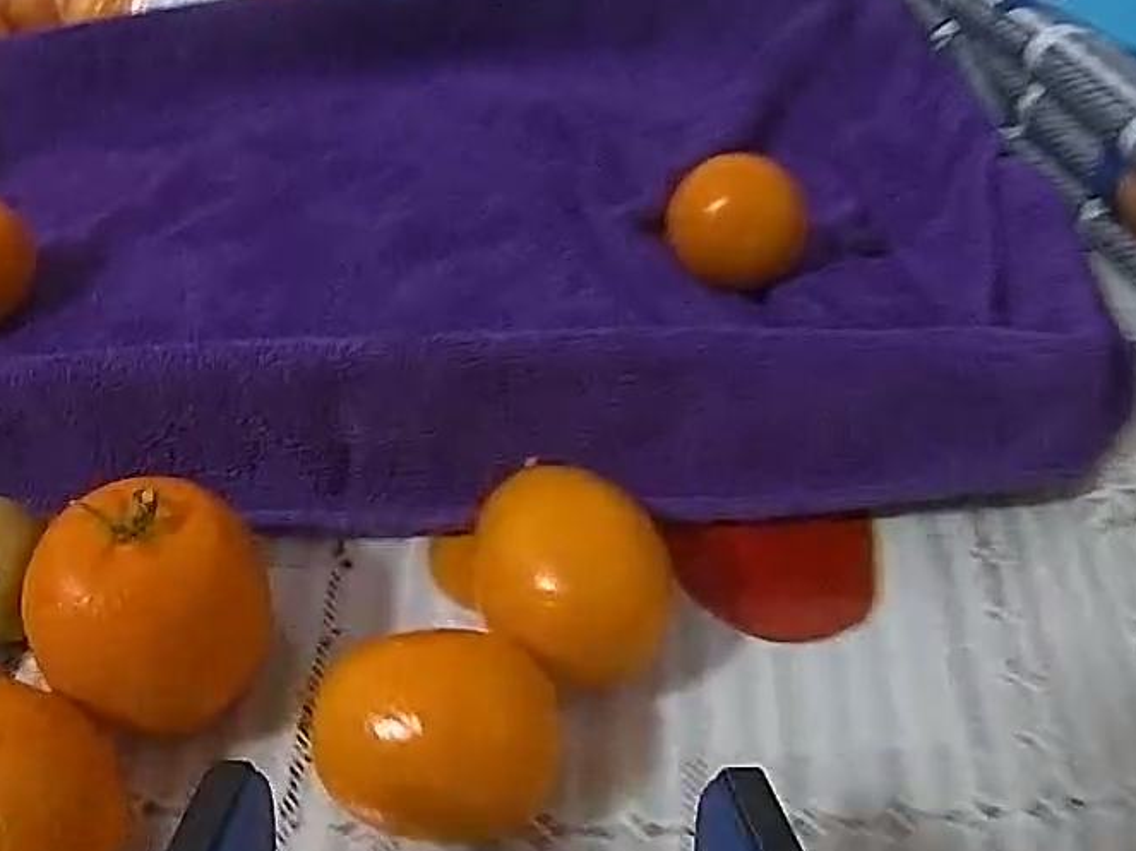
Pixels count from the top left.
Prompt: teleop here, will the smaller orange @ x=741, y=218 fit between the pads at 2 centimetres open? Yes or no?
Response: no

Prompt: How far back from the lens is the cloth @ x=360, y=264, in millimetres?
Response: roughly 255 millimetres

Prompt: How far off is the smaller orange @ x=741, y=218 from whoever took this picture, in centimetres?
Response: roughly 21.7 centimetres

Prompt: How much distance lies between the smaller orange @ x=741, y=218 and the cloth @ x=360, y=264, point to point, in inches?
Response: roughly 3.7 inches

